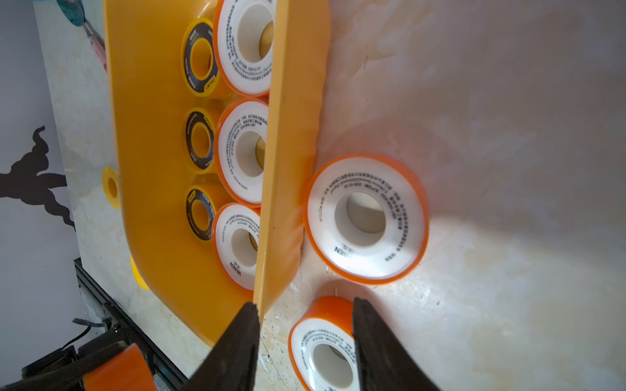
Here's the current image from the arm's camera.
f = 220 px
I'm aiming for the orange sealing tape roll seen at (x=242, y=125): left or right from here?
Left
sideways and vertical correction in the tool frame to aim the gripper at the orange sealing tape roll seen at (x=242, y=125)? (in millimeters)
Left by 49 mm / up by 55 mm
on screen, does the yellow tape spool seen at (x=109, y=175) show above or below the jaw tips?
Above
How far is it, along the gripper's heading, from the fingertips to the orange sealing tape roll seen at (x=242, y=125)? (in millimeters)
About 103 mm
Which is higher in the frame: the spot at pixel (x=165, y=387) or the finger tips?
The finger tips
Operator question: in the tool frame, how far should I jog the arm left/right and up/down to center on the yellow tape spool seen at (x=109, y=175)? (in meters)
Left by 0.279 m / down by 0.032 m
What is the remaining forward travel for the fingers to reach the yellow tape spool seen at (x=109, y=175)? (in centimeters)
About 21.9 cm
